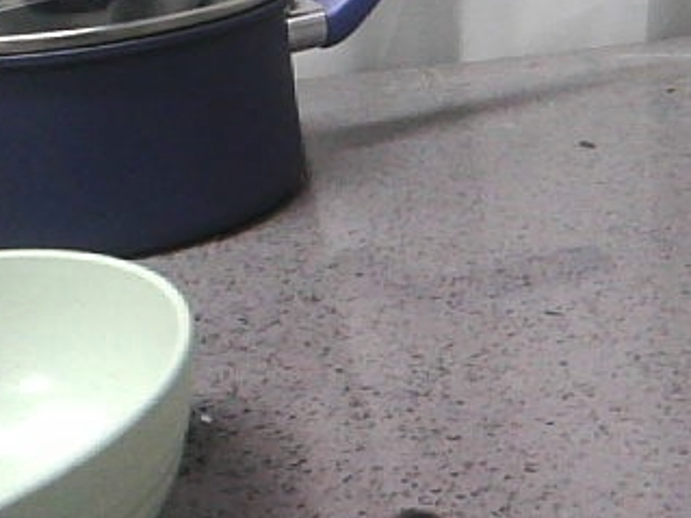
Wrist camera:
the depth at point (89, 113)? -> Around 404 millimeters.
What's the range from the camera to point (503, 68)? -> Around 652 millimeters.
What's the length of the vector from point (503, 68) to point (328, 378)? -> Around 376 millimeters.
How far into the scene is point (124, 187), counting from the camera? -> Around 417 millimeters.
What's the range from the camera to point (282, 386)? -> Around 323 millimeters.
